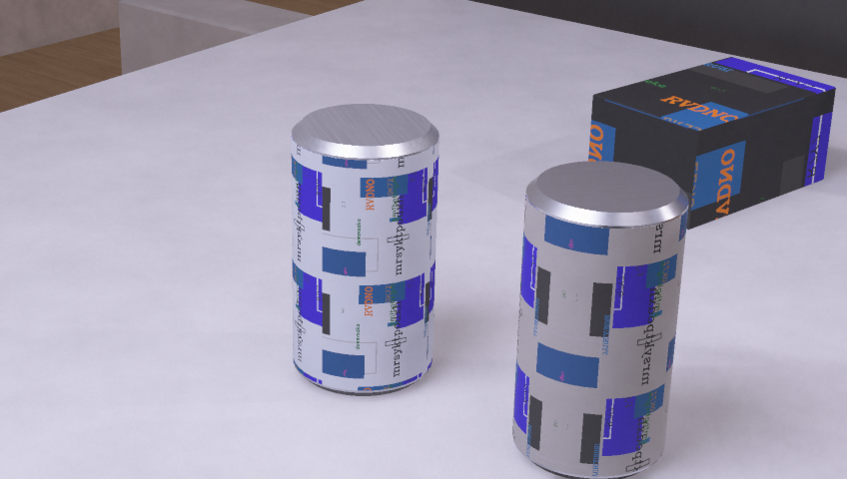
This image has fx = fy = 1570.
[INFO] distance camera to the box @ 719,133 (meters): 0.905
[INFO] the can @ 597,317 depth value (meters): 0.626
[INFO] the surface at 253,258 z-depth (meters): 0.861
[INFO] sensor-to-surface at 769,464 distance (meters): 0.676
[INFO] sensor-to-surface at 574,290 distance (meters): 0.624
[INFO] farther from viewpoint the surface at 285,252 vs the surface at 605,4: surface at 605,4
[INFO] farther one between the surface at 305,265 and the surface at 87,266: surface at 87,266
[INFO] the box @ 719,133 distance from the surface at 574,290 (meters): 0.312
